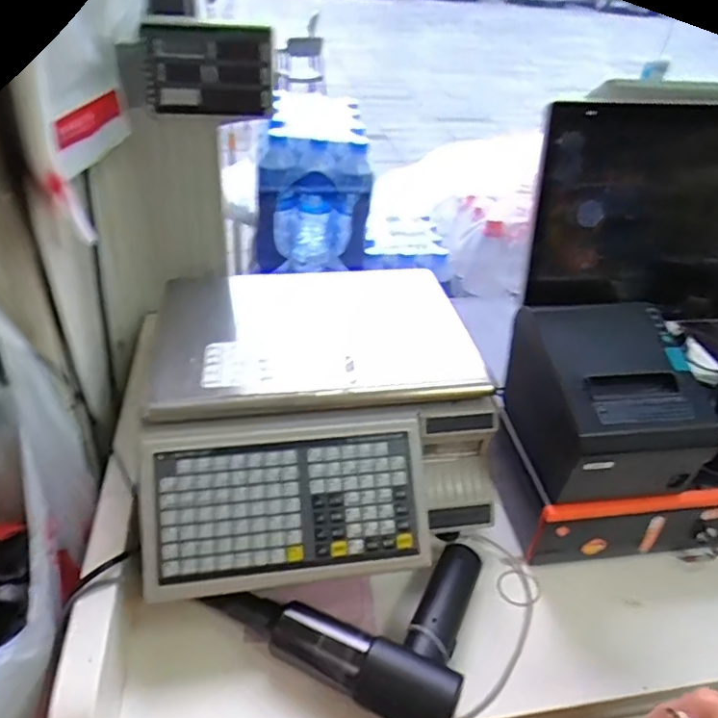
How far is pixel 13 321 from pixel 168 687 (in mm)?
359

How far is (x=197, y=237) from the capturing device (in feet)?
2.435

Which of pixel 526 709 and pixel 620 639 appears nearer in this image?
pixel 526 709

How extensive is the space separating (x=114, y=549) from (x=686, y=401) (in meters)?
0.555

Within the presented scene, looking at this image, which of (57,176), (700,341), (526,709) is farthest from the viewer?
(700,341)

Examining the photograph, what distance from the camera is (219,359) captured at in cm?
60.3

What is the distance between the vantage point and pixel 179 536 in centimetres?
53.1

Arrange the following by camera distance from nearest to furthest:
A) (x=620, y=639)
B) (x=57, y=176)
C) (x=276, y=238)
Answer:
(x=57, y=176)
(x=620, y=639)
(x=276, y=238)

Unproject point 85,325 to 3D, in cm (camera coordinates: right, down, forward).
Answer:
(-28.7, -3.5, 61.2)

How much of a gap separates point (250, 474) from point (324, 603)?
168 millimetres

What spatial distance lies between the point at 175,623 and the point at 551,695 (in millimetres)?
361

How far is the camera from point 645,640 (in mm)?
586

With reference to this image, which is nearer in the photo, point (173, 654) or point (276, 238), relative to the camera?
point (173, 654)

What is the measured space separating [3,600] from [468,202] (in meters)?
1.024

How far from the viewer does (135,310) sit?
2.757 feet

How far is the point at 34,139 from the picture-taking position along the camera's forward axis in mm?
419

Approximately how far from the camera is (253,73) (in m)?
0.629

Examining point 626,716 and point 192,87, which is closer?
point 626,716

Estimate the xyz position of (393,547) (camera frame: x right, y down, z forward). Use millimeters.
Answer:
(33, 180, 557)

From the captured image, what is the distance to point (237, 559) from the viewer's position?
53.6 cm

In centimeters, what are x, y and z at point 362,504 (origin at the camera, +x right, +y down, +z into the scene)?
(0.3, 14.0, 55.8)

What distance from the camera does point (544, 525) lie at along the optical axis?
23.59 inches
